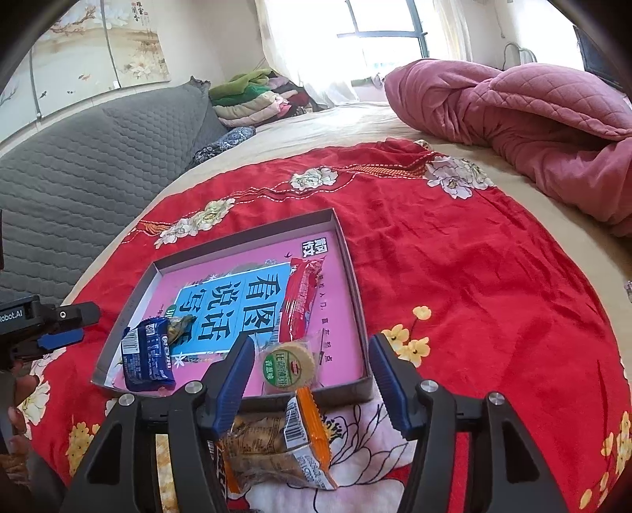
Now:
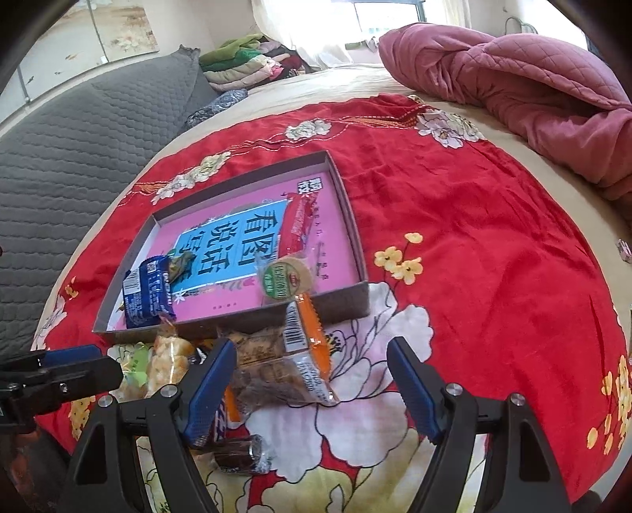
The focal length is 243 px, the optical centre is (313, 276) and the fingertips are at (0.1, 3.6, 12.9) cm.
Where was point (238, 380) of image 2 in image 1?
[239, 465]
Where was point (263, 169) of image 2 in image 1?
[267, 226]
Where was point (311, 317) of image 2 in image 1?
[312, 411]
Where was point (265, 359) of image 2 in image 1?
[265, 453]
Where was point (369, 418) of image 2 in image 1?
[367, 503]
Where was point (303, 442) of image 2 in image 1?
out of view
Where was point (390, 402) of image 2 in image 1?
[387, 490]
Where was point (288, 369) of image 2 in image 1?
[288, 463]
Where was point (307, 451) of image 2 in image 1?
out of view
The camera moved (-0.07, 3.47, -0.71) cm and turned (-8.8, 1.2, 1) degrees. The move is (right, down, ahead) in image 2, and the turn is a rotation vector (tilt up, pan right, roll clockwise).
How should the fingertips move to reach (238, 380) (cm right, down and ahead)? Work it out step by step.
Same point in image 1: (239, 465)
Lens distortion: too large to triangulate
Estimated depth ≈ 12.9 cm
Right of the camera ≈ -4.4 cm
Down from the camera ≈ 6.1 cm
Offset = (right, down, depth) - fingertips = (-4.4, 6.1, 12.9) - (0.1, 3.6, 12.9) = (-4.5, 2.5, 0.0) cm
Would closing now pinch that exact spot? no
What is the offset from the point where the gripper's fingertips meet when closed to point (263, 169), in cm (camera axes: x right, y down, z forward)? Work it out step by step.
Same point in image 1: (267, 226)
Lens distortion: too large to triangulate
Estimated depth ≈ 30.5 cm
Right of the camera ≈ -6.8 cm
Down from the camera ≈ -14.6 cm
Offset = (right, down, depth) - fingertips = (-6.8, -14.6, 30.5) - (0.1, 3.6, 12.9) = (-6.9, -18.2, 17.6) cm
Would closing now pinch that exact spot? no
